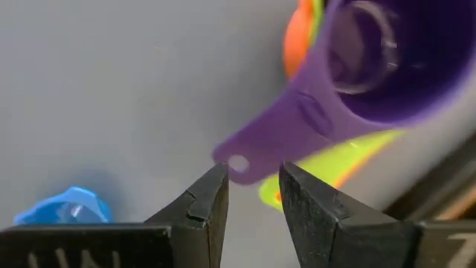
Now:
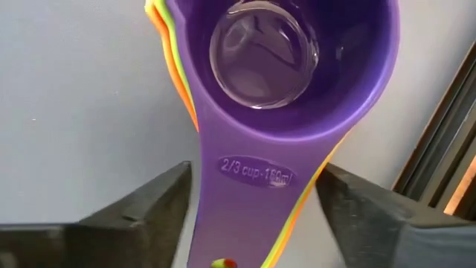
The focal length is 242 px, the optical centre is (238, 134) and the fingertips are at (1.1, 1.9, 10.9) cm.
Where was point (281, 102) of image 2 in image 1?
[347, 90]
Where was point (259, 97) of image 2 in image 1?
[336, 75]
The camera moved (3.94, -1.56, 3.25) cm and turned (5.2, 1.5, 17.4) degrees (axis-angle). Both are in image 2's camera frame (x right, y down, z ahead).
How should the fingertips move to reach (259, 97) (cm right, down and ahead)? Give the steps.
In image 1: (336, 75)
Lens distortion: small
With the camera's turn undone = (336, 75) rotated by (-5.2, -1.5, -17.4) degrees = (309, 73)
Parallax in x = 309 − 259 = 50 px
Pixels from centre = 309 − 238 = 71 px
Depth = (focal length × move right − pixels from centre × move ahead) / parallax = (242 × 3.94 − 71 × 3.25) / 50 = (953.48 − 230.75) / 50 = 722.73 / 50 = 14.5 cm
Right of the camera = (x − centre x) × depth / focal length = (259 − 238) × 14.5 / 242 = 1.3 cm
Down from the camera = (y − centre y) × depth / focal length = (97 − 134) × 14.5 / 242 = -2.2 cm
Offset = (right, down, depth) − fingertips = (1.3, -2.2, 14.5) − (1.1, 1.9, 10.9) = (0.2, -4.1, 3.6) cm
Is that point where the fingertips would close? no
